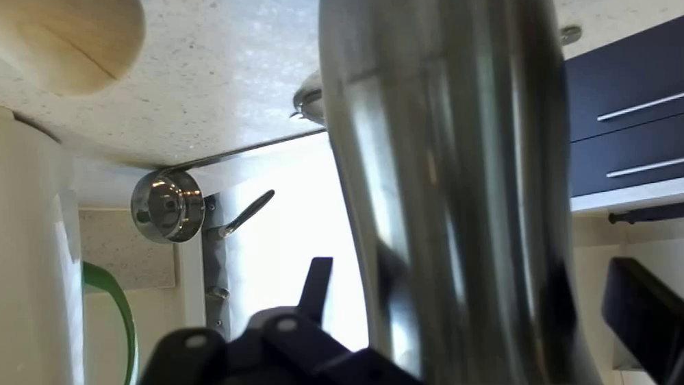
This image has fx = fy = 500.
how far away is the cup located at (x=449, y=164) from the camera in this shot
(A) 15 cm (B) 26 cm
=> A
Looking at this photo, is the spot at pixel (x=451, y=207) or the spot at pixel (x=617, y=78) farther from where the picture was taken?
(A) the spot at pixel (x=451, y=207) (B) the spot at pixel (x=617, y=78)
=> B
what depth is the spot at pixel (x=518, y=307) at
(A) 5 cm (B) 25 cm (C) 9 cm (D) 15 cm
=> D
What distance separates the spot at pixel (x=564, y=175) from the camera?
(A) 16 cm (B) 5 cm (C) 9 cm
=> A
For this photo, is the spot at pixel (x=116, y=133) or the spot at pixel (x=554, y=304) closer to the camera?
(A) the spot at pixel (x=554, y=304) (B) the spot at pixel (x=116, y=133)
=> A
